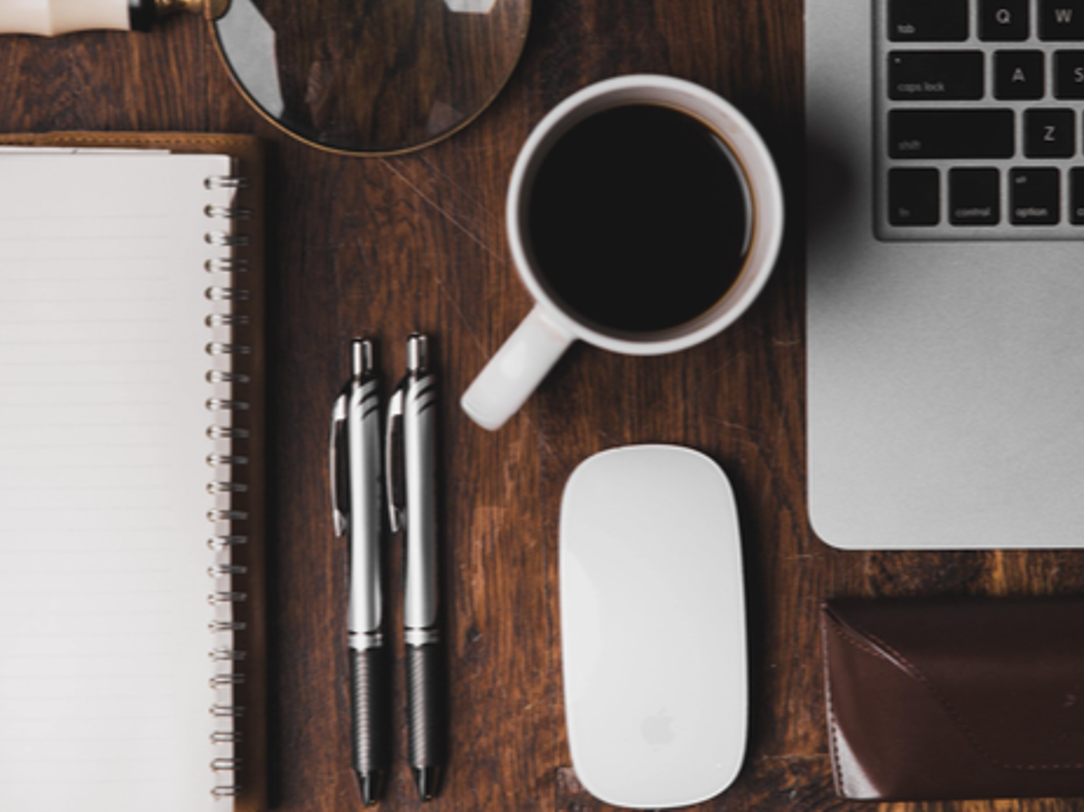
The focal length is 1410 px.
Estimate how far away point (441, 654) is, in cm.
44.8
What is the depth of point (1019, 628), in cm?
43.8
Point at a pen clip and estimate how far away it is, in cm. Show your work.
Position in the image: (338, 464)
Endpoints: (338, 537), (345, 387)
Span in the image = √((345 − 338)² + (537 − 387)²) = 150 px
Real span ≈ 4.7 cm
Distance from the camera = focal length × real span / span in the image = 1410 × 4.7 / 150 = 44.2 cm
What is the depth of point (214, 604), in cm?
44.3
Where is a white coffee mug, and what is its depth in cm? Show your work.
Position in the image: (556, 314)
Endpoints: (476, 422), (733, 108)
Span in the image = √((733 − 476)² + (422 − 108)²) = 406 px
Real span ≈ 11.6 cm
Distance from the camera = focal length × real span / span in the image = 1410 × 11.6 / 406 = 40.3 cm
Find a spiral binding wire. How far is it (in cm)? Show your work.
Position in the image: (228, 462)
Endpoints: (228, 176), (228, 794)
Span in the image = 794 − 176 = 618 px
Real span ≈ 19.5 cm
Distance from the camera = focal length × real span / span in the image = 1410 × 19.5 / 618 = 44.5 cm
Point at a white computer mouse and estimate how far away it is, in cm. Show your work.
Position in the image: (652, 625)
Endpoints: (647, 448), (661, 803)
Span in the image = √((661 − 647)² + (803 − 448)²) = 355 px
Real span ≈ 11.1 cm
Distance from the camera = focal length × real span / span in the image = 1410 × 11.1 / 355 = 44.1 cm
